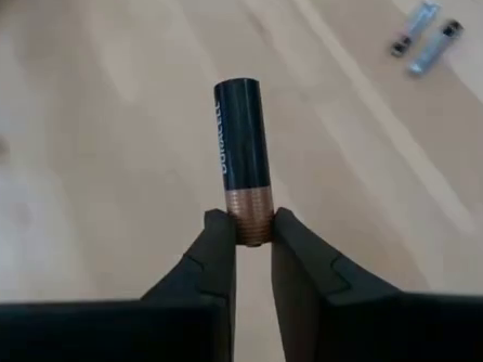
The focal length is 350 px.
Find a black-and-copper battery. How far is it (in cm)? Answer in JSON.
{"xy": [237, 92], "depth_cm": 10.3}
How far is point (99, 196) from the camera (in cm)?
32.2
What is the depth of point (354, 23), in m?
0.269
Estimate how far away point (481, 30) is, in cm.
23.8
